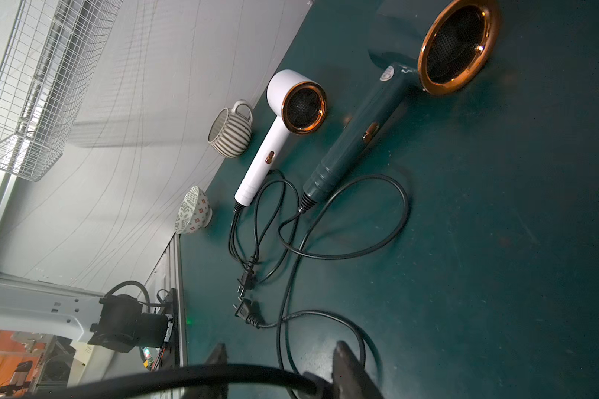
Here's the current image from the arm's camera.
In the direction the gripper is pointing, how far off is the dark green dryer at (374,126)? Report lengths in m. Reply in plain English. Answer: In the pointing direction, the distance still to close between the jaws and the dark green dryer at (374,126) is 0.241 m.
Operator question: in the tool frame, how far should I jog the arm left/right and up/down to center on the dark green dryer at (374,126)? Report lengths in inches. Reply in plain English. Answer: The alignment correction needed for the dark green dryer at (374,126) in gripper coordinates is 4.4 in to the right and 1.8 in up.
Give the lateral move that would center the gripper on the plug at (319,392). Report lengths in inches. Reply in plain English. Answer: The off-center distance of the plug at (319,392) from the gripper centerline is 0.6 in to the right.
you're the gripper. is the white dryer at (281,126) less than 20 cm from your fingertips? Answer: nope
